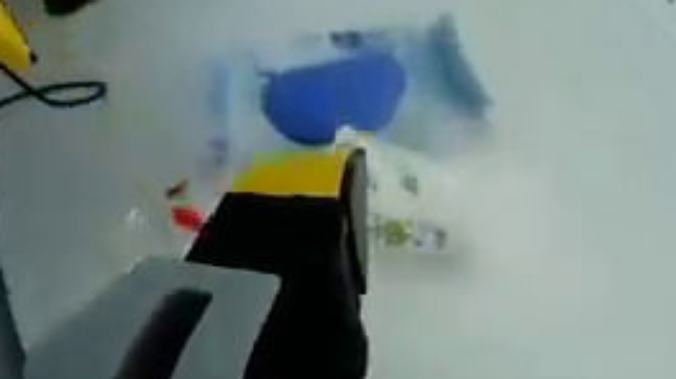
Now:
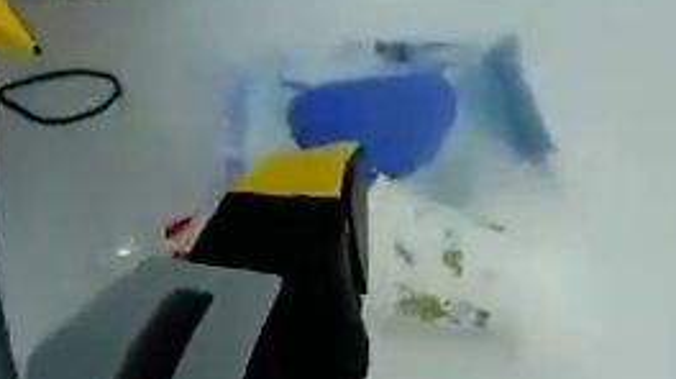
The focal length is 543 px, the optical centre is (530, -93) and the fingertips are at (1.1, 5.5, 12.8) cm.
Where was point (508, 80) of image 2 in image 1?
[447, 54]
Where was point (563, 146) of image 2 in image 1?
[500, 102]
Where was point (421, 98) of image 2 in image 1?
[374, 75]
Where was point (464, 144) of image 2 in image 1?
[414, 108]
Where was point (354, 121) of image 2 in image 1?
[320, 100]
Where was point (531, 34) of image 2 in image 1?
[466, 15]
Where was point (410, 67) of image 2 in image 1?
[363, 51]
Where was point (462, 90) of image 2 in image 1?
[409, 66]
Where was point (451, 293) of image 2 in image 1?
[412, 216]
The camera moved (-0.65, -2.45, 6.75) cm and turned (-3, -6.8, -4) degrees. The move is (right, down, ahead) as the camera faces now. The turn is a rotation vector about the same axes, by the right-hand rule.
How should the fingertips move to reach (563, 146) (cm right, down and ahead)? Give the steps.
Match in image 1: (500, 102)
Lens distortion: too large to triangulate
Depth by eye ≈ 31.4 cm
Right of the camera ≈ 2.1 cm
Down from the camera ≈ 14.9 cm
From the fingertips = (right, down, depth) - fingertips = (2.1, 14.9, 31.4) - (1.1, 5.5, 12.8) = (1.0, 9.4, 18.6) cm
Between the fingers? no
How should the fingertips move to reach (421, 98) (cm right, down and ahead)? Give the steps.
Match in image 1: (374, 75)
Lens distortion: large, but it mostly cancels out here
Corrected for the turn = (374, 75) rotated by (3, 6.8, 4) degrees = (434, 32)
Parallax in y = 32 - 98 = -66 px
Pixels from centre = 32 - (-93) = 125 px
Depth = (focal length · move down - pixels from centre · move ahead) / parallax = (543 · (-2.45) - 125 · 6.75) / (-66) = (-1330.35 - 843.75) / (-66) = -2174.1 / (-66) = 32.9 cm
Right of the camera ≈ -7.0 cm
Down from the camera ≈ 12.3 cm
From the fingertips = (right, down, depth) - fingertips = (-7.0, 12.3, 32.9) - (1.1, 5.5, 12.8) = (-8.1, 6.8, 20.1) cm
Between the fingers? no
